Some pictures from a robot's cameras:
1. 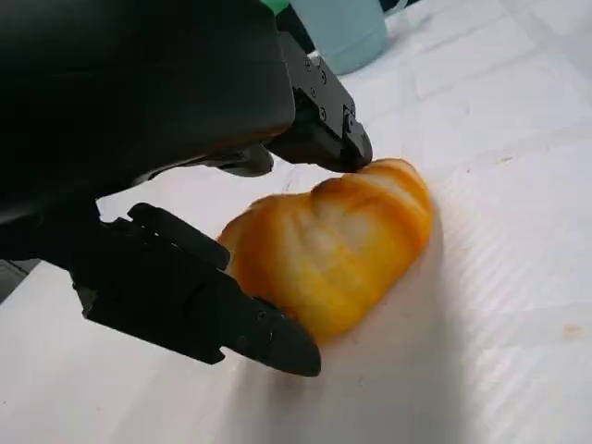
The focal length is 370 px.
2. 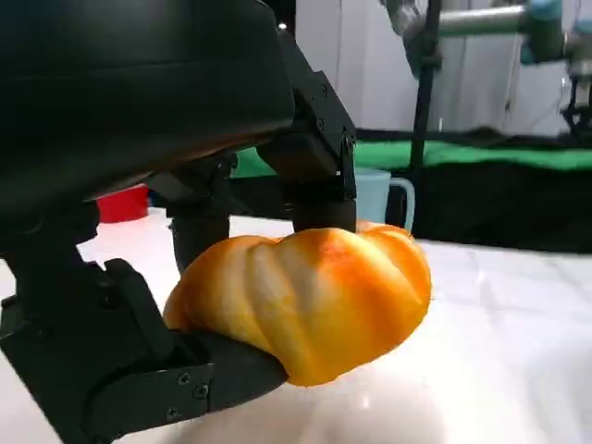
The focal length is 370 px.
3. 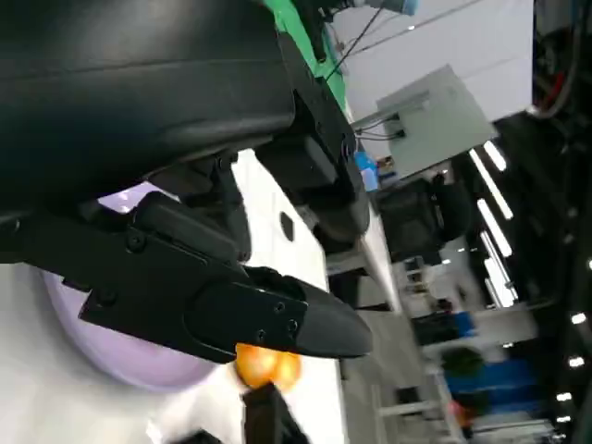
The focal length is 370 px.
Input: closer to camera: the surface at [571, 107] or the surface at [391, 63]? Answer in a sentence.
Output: Looking at the surface at [571, 107] and the surface at [391, 63], the camera sits closer to the surface at [391, 63].
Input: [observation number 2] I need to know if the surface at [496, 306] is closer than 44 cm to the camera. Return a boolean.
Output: true
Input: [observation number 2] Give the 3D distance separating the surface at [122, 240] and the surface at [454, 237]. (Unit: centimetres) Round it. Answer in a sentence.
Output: The estimated distance from the surface at [454, 237] to the surface at [122, 240] is 55 cm.
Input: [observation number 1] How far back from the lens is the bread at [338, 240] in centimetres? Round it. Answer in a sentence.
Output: In camera coordinates, the bread at [338, 240] has a depth of 14 cm.
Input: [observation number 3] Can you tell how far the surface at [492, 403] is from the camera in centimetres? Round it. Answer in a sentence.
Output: The surface at [492, 403] lies at roughly 490 cm from the camera.
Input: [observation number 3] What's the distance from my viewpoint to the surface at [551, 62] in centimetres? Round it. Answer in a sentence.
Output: The surface at [551, 62] lies at roughly 389 cm from the camera.
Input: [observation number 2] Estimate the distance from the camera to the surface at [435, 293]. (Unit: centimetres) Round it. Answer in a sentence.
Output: The picture puts the surface at [435, 293] at a depth of 34 cm.
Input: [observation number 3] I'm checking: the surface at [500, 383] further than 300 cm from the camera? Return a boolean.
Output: true
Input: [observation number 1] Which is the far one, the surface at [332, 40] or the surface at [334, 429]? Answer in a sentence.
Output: Checking the surface at [332, 40] against the surface at [334, 429], the farther from the camera turns out to be the surface at [332, 40].
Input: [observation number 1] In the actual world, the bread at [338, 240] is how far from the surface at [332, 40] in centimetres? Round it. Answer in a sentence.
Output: The segment joining the bread at [338, 240] and the surface at [332, 40] has a length of 32 cm.
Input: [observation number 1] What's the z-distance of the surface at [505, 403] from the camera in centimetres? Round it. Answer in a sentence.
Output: As far as I can tell, the surface at [505, 403] is 11 cm from the camera.
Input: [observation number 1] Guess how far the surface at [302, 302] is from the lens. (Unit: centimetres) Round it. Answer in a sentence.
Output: The estimated depth of the surface at [302, 302] from the camera is 14 cm.
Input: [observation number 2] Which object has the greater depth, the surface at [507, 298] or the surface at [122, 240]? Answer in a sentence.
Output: Of the surface at [507, 298] and the surface at [122, 240], the one with the larger depth is the surface at [122, 240].
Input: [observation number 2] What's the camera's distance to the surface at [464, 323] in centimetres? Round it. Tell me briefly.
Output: The surface at [464, 323] sits 29 cm from the camera.
